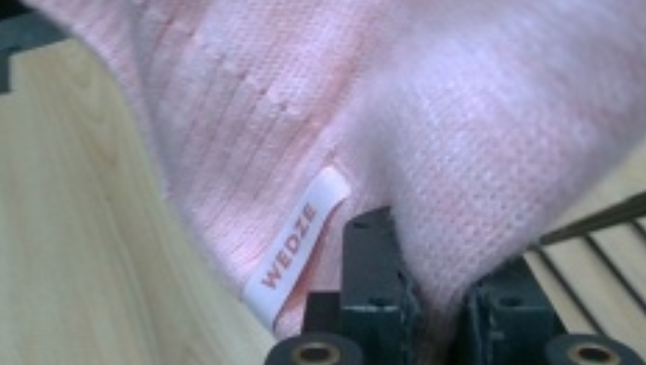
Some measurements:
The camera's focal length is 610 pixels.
the small white label at pixel x=299, y=243 depth estimate (cm): 13.7
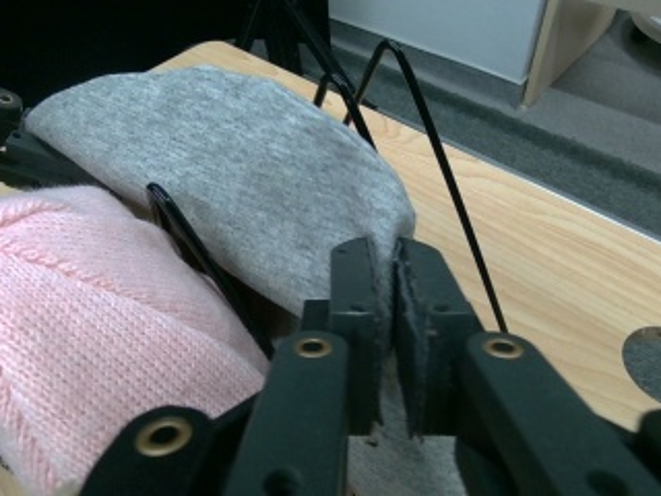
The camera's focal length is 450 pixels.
the spot at pixel x=292, y=375 depth estimate (cm): 6.3
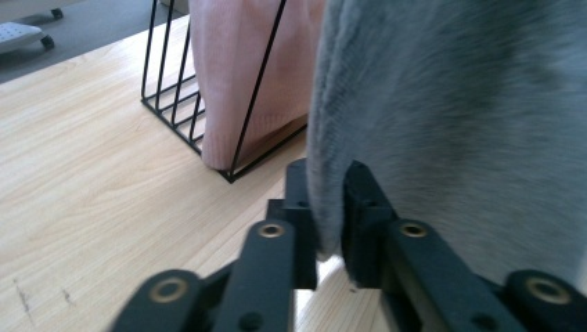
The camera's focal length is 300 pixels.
the spot at pixel x=295, y=204 depth estimate (cm): 8.4
